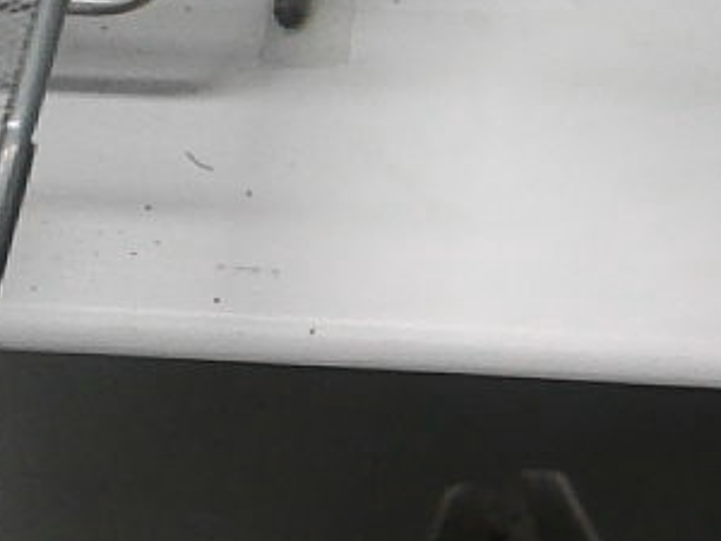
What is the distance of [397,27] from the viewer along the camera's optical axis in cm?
40.3

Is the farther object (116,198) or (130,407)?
(130,407)

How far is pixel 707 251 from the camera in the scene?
1.162ft

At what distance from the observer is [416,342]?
35.8 centimetres

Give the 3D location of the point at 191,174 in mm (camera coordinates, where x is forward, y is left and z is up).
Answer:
(393, 54, 31)

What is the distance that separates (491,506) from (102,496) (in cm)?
107.6

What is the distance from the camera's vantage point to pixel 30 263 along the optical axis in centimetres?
39.0

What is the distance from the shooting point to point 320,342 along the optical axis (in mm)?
365

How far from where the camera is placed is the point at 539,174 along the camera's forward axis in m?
0.37

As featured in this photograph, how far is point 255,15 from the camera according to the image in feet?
1.36

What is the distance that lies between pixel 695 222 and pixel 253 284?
13.9 centimetres

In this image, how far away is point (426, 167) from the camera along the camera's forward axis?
38.1 cm

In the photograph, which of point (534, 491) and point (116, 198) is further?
point (116, 198)

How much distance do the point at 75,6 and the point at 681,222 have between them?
196 millimetres

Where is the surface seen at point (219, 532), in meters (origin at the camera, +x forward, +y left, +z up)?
(1.103, 0.126, -0.237)

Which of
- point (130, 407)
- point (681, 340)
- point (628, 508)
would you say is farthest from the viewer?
point (130, 407)

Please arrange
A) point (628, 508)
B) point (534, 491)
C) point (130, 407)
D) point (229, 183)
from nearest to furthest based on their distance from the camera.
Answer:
point (534, 491), point (229, 183), point (628, 508), point (130, 407)

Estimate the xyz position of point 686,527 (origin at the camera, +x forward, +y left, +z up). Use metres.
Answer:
(1.019, -0.285, -0.226)

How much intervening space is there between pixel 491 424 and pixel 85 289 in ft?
2.32

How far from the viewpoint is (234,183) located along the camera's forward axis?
1.276 feet

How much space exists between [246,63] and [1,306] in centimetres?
11.1

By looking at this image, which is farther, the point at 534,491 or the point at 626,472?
the point at 626,472

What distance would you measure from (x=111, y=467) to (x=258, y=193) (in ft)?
2.66
